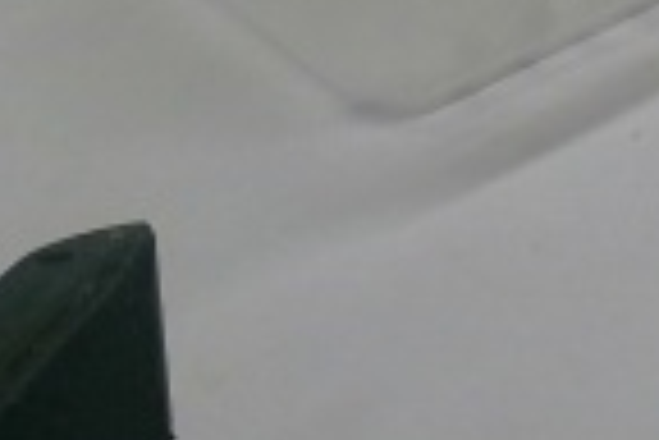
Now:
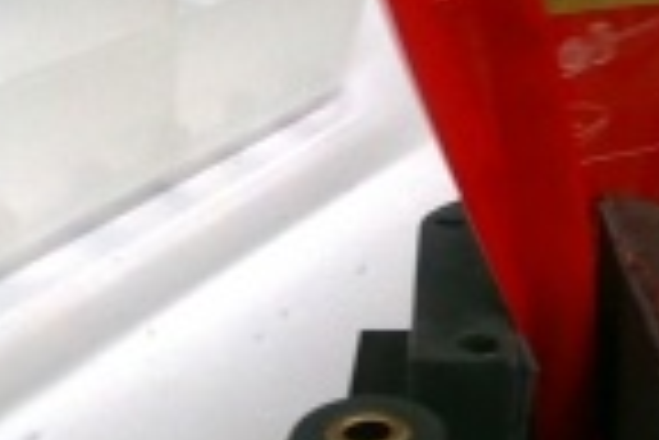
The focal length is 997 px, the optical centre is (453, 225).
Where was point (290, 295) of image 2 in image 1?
out of view
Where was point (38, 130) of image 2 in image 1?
out of view
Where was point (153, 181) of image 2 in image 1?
out of view
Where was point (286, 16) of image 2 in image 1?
out of view
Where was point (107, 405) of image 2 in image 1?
out of view
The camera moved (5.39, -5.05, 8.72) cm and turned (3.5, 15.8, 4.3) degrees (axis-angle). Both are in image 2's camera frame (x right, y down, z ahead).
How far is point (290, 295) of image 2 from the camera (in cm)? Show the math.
In image 1: out of view, so can't triangulate
Depth: about 23.7 cm
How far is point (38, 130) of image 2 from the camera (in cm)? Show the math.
In image 1: out of view, so can't triangulate
Depth: about 20.5 cm
